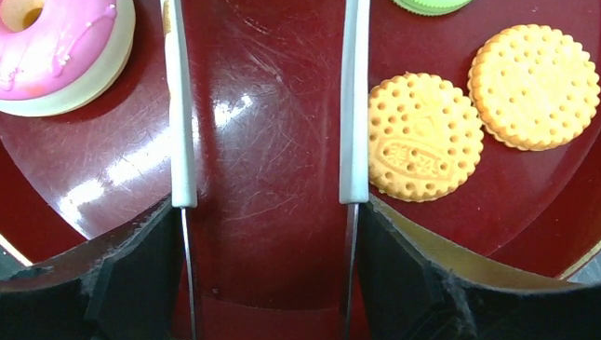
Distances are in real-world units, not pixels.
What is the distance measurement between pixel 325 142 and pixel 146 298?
0.289 ft

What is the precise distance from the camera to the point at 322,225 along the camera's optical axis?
0.157 meters

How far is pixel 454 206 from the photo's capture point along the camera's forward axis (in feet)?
0.530

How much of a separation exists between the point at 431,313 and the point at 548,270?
0.088 meters

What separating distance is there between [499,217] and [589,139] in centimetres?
4.9

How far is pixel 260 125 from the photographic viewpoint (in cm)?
15.8

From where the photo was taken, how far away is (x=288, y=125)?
0.521 ft

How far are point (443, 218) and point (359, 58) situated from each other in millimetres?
74

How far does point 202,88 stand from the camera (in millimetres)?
157

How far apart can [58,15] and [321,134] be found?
101mm

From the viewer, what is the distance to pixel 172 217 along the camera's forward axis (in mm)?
125

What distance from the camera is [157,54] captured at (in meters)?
0.157

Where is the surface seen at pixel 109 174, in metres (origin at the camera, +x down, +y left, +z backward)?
(0.002, 0.075, -0.152)

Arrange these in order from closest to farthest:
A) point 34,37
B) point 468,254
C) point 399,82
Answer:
point 468,254
point 34,37
point 399,82

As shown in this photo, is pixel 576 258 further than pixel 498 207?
No

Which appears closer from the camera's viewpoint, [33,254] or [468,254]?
[468,254]

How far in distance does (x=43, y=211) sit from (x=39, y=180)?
0.045 feet

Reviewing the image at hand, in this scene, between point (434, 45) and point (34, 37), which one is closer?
point (34, 37)

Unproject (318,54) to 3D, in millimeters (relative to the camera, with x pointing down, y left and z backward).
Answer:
(-47, -7, -161)

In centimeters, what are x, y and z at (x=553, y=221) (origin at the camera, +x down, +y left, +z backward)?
(1.9, -9.5, -15.8)

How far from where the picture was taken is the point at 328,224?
0.157 metres

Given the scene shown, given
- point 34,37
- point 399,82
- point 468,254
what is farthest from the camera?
point 399,82

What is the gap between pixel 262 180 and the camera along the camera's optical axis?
15.7cm
